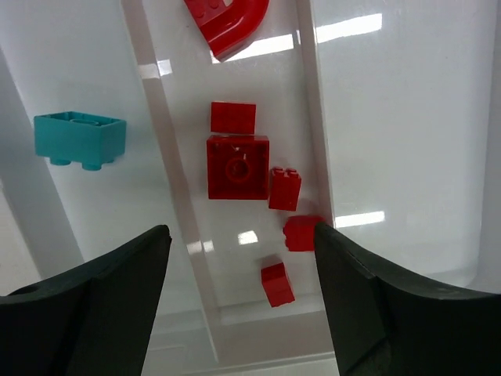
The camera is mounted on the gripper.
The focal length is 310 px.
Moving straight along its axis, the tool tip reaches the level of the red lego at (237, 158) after 3.3 cm.
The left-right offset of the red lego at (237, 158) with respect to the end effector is 0.2 cm left.
